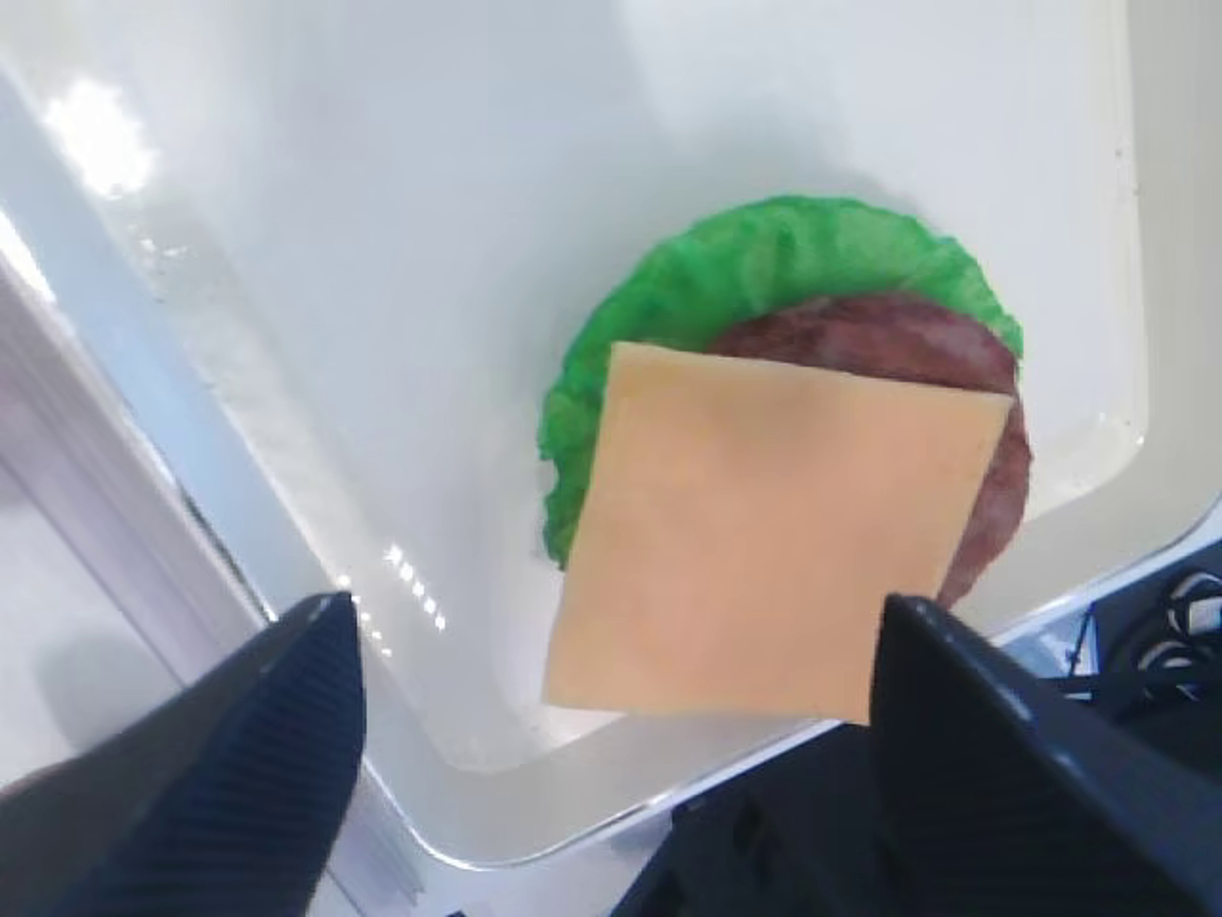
the cheese slice grip opening - 8cm.
distance from camera to the cheese slice - 18cm.
